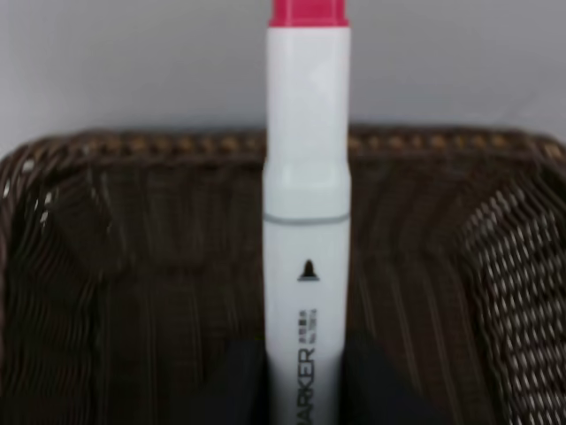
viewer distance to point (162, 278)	30.8 centimetres
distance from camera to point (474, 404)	32.2 centimetres
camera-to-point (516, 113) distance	29.6 centimetres
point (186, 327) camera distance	30.2 centimetres
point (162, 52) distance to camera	23.7 centimetres
